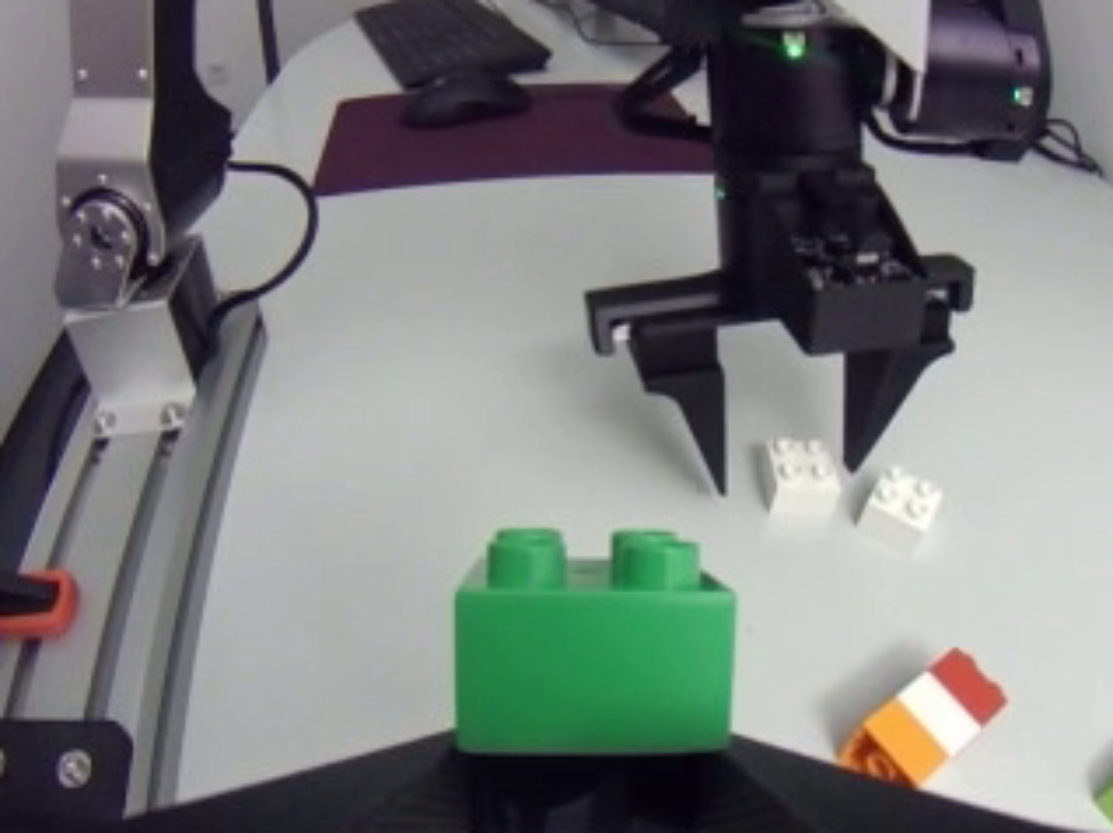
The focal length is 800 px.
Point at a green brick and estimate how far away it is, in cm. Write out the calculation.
Location: (596, 635)
Edges: (456, 642), (733, 642)
Size in pixels = 733 − 456 = 277 px
True size ≈ 3.2 cm
Depth = focal length × true size / size in pixels = 800 × 3.2 / 277 = 9.2 cm
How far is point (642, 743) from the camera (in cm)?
9.1
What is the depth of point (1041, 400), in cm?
44.6
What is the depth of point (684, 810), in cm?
9.9
